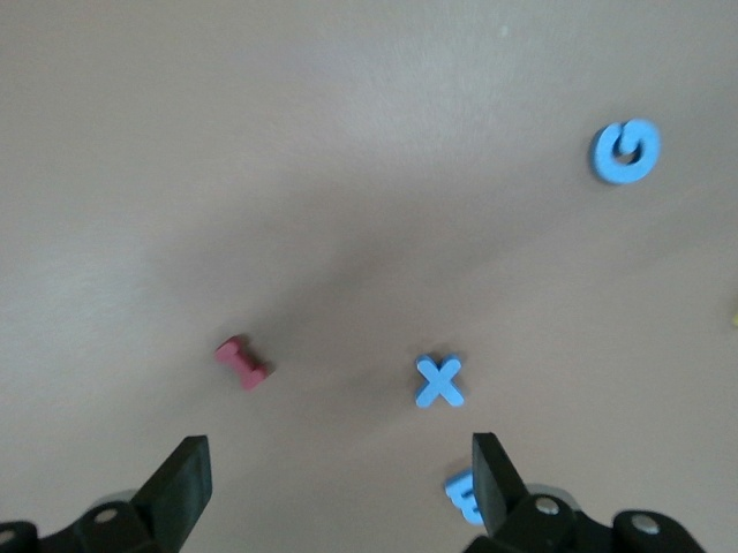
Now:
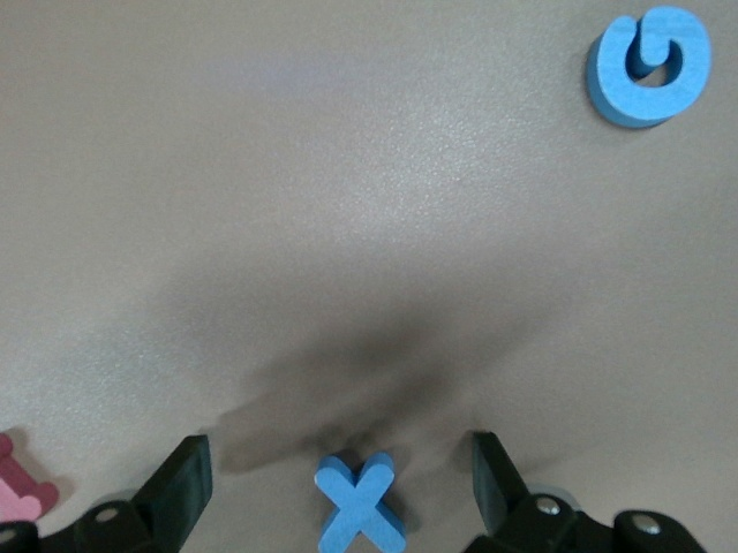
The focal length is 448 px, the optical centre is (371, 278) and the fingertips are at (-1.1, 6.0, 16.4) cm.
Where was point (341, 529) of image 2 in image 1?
[429, 392]
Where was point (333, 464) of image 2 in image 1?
[428, 359]
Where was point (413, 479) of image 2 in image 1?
[468, 369]
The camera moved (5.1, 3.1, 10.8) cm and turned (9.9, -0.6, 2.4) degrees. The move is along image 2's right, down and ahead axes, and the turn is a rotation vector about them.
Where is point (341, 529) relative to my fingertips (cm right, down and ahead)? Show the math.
In image 1: (429, 392)
Lens distortion: small
Without the rotation = (429, 392) rotated by (-9.9, 0.6, -2.4) degrees = (444, 476)
Shift in x = 444 - 341 = 103 px
Pixels from centre = 444 - 371 = 73 px
Depth = (focal length · move right - pixels from centre · move ahead) / shift = (448 · 5.1 - 73 · 10.8) / 103 = (2284.8 - 788.4) / 103 = 1496.4 / 103 = 14.5 cm
Right of the camera = (x - centre x) · depth / focal length = (341 - 371) · 14.5 / 448 = -1.0 cm
Down from the camera = (y - centre y) · depth / focal length = (529 - 278) · 14.5 / 448 = 8.1 cm
From the fingertips = (right, down, depth) - fingertips = (-1.0, 8.1, 14.5) - (-1.1, 6.0, 16.4) = (0.1, 2.1, -1.9) cm
Would closing now pinch that exact spot? no
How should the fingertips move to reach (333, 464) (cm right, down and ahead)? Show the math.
In image 1: (428, 359)
Lens distortion: small
Without the rotation = (428, 359) rotated by (-9.9, 0.6, -2.4) degrees = (441, 440)
Shift in x = 441 - 333 = 108 px
Pixels from centre = 441 - 371 = 70 px
Depth = (focal length · move right - pixels from centre · move ahead) / shift = (448 · 5.1 - 70 · 10.8) / 108 = (2284.8 - 756) / 108 = 1528.8 / 108 = 14.2 cm
Right of the camera = (x - centre x) · depth / focal length = (333 - 371) · 14.2 / 448 = -1.2 cm
Down from the camera = (y - centre y) · depth / focal length = (464 - 278) · 14.2 / 448 = 5.9 cm
From the fingertips = (right, down, depth) - fingertips = (-1.2, 5.9, 14.2) - (-1.1, 6.0, 16.4) = (-0.1, -0.1, -2.2) cm
Would closing now pinch that exact spot? yes
